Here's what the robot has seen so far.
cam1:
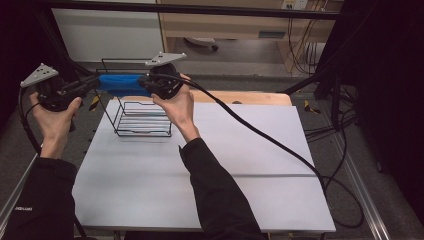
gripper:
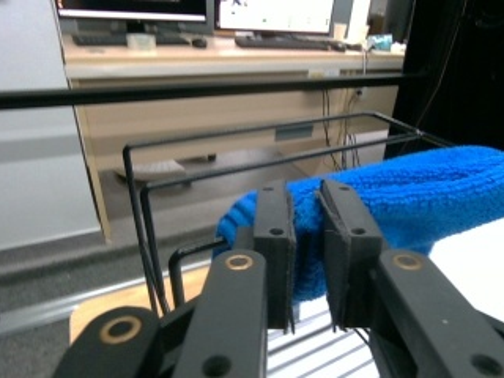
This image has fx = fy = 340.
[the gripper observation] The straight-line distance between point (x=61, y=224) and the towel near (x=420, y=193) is 141 cm.
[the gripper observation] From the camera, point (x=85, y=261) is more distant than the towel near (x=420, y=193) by 120 cm.
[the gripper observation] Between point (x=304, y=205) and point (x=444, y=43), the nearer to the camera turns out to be point (x=304, y=205).
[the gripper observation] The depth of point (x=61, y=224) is 129 cm.
